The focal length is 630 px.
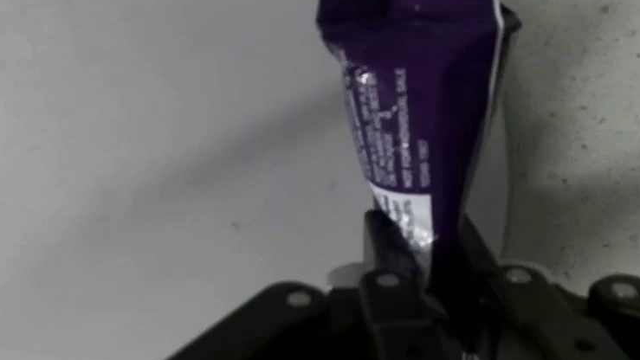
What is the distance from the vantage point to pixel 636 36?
0.201 m

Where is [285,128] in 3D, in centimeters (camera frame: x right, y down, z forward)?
(-1.2, -1.7, 20.9)

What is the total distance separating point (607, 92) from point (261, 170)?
11.5 centimetres

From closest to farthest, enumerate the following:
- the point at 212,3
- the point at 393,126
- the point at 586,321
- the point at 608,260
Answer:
the point at 586,321, the point at 393,126, the point at 212,3, the point at 608,260

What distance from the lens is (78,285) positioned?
0.228 m

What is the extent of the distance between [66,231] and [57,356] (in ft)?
0.173

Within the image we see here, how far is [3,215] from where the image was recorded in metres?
0.220

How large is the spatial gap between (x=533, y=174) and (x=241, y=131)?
0.327 ft

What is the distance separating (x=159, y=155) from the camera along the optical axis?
0.212 m

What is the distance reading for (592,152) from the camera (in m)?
0.213

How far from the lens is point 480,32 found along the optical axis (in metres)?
0.119

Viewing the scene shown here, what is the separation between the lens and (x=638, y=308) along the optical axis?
11.5 centimetres

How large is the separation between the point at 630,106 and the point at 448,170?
0.109 metres

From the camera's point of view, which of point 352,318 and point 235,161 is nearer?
point 352,318

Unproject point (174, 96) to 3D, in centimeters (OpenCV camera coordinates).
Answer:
(-4.8, -2.7, 20.6)

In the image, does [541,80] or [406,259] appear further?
[541,80]

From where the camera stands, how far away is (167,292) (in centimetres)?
22.8
